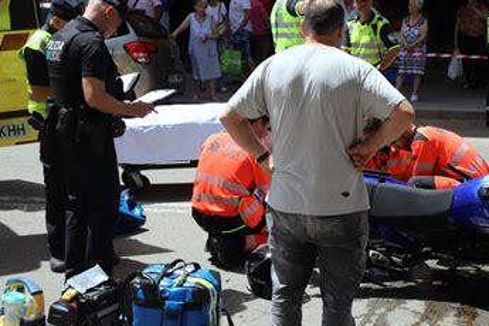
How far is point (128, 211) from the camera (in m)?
7.30
